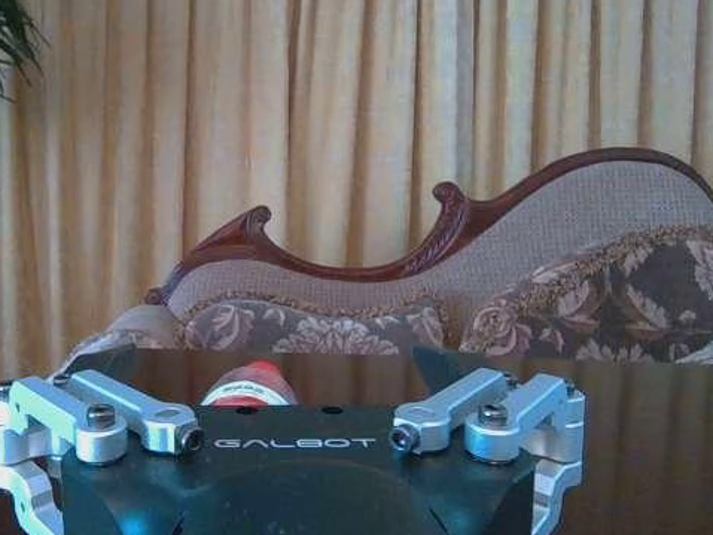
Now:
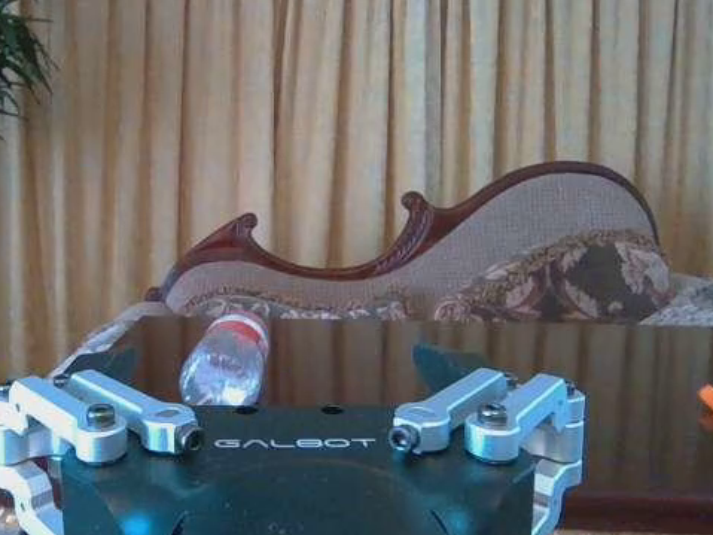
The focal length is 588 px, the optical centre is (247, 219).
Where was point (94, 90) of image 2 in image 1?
[92, 70]
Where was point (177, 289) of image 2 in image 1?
[181, 292]
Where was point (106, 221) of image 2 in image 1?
[105, 214]
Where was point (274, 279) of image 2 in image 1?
[289, 280]
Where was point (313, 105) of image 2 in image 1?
[331, 86]
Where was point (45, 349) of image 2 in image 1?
[40, 353]
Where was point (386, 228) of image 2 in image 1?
[412, 224]
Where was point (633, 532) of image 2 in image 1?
out of view
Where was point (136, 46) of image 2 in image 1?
[137, 22]
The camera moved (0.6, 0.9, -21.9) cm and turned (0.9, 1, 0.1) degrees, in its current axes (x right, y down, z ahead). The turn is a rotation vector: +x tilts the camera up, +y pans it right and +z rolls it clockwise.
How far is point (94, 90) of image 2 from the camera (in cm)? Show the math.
Same point in image 1: (92, 70)
Lens distortion: small
Corrected for the turn = (92, 70) rotated by (-0.9, -1, -0.1) degrees = (81, 79)
Shift in x = 81 − 94 = -13 px
Pixels from centre = 81 − 247 = -166 px
Depth = (focal length × move right − pixels from centre × move ahead) ÷ shift = (588 × 0.6 − (-166) × (-21.9)) ÷ (-13) = (352.8 − 3635.4) ÷ (-13) = -3282.6 ÷ (-13) = 252.5 cm
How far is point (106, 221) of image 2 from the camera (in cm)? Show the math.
Same point in image 1: (105, 214)
Lens distortion: small
Corrected for the turn = (105, 214) rotated by (-0.9, -1, -0.1) degrees = (94, 223)
Shift in x = 94 − 106 = -12 px
Pixels from centre = 94 − 247 = -153 px
Depth = (focal length × move right − pixels from centre × move ahead) ÷ shift = (588 × 0.6 − (-153) × (-21.9)) ÷ (-12) = (352.8 − 3350.7) ÷ (-12) = -2997.9 ÷ (-12) = 249.8 cm
